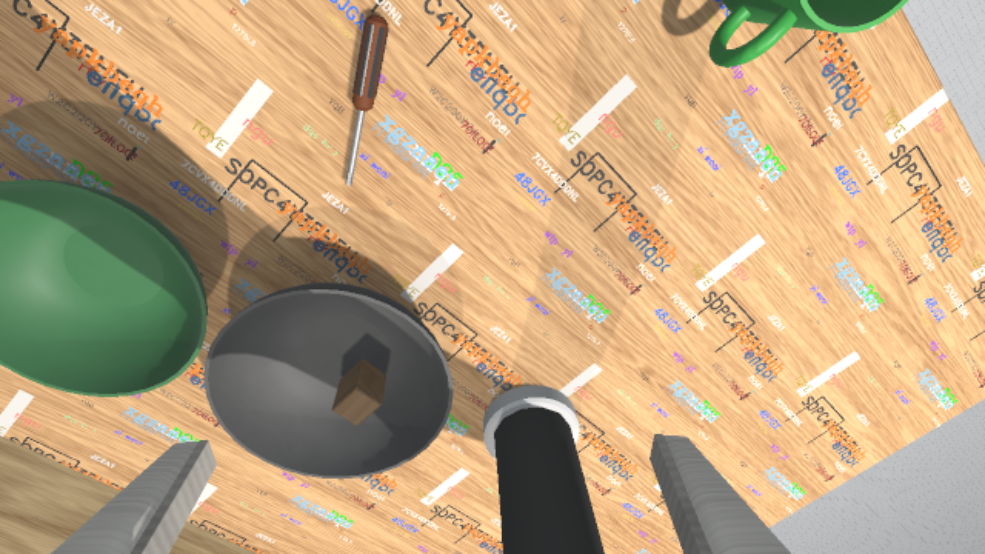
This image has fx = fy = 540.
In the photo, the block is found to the left of the gripper.
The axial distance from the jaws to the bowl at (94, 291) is 11.1 inches.
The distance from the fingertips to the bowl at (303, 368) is 15.0 inches.
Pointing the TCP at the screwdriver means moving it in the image up.
